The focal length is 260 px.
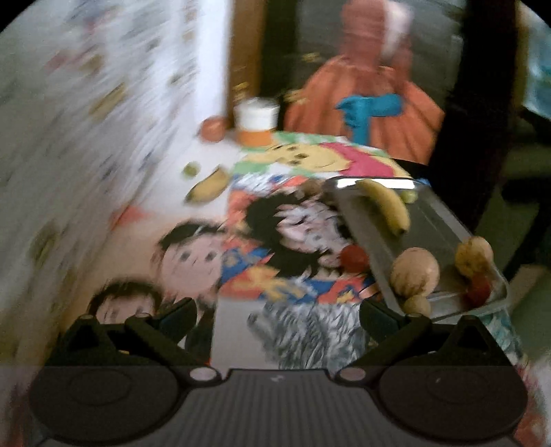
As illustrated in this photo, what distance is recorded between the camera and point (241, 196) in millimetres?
363

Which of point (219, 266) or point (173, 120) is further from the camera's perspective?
point (173, 120)

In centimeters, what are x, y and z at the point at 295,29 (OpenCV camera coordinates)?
(5.4, -65.4, 59.6)

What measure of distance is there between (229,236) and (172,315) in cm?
19.0

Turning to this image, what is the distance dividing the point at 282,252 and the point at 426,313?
163 mm

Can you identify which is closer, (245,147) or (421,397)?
(421,397)

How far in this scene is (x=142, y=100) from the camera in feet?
0.85

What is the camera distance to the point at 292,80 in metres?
0.71

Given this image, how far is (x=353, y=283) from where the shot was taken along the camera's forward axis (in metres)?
0.25

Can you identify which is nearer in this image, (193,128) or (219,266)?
(219,266)

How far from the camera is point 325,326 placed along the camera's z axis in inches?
8.17

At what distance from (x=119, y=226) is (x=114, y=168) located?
83mm

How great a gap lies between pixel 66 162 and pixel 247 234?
20.8cm

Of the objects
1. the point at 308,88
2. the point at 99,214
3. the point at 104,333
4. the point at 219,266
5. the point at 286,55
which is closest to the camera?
the point at 104,333

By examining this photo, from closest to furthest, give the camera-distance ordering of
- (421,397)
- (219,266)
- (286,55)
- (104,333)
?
(421,397), (104,333), (219,266), (286,55)

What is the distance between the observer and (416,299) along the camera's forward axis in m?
0.21

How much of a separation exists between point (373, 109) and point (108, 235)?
2.864 ft

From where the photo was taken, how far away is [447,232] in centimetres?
33.6

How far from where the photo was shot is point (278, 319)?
0.680 feet

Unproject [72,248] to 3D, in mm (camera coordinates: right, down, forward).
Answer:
(-164, 8, 156)

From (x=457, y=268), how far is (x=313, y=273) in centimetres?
19.4

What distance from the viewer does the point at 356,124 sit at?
80.8cm

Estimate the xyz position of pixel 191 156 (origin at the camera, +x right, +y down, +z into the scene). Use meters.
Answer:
(-0.173, -0.166, 0.472)
